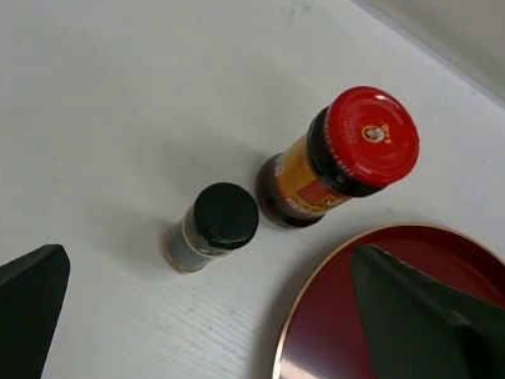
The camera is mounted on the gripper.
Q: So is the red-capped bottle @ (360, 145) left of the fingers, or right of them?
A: right
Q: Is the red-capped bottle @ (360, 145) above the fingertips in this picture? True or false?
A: true
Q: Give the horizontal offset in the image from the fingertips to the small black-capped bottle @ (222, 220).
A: 5 millimeters to the right
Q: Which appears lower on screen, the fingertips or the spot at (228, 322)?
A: the spot at (228, 322)
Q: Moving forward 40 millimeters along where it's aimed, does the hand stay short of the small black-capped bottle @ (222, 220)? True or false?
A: true
